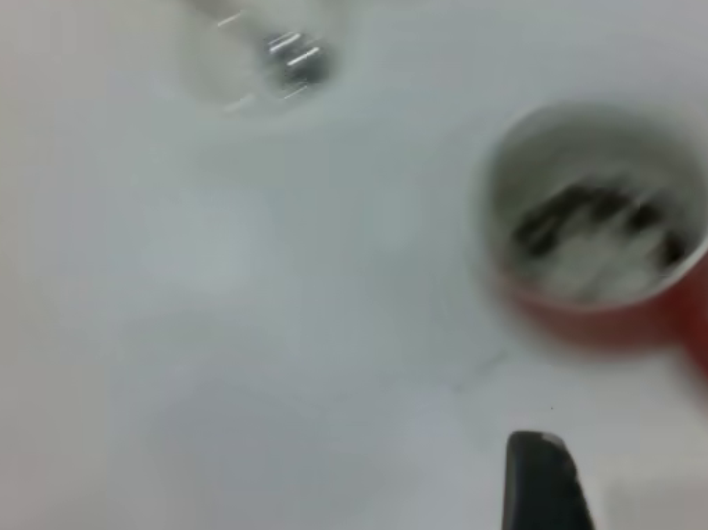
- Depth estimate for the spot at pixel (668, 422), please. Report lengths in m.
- About 0.308 m.
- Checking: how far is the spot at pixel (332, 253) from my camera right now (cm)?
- About 36.8 cm.
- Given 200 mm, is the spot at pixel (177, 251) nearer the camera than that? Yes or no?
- No.
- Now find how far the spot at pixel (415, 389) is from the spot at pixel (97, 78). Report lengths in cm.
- About 23.3 cm.
